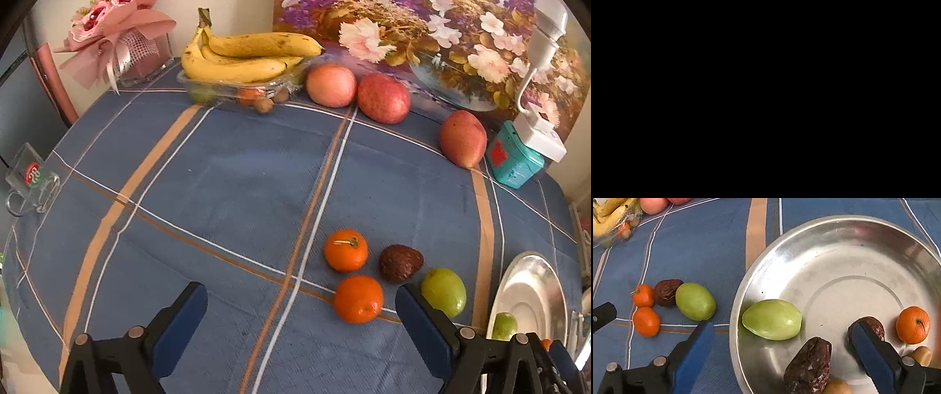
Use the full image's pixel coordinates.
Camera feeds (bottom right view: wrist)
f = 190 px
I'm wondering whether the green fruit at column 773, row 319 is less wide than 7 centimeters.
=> yes
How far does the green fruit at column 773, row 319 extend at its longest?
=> about 5.1 centimeters
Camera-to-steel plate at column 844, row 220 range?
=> about 19.2 centimeters
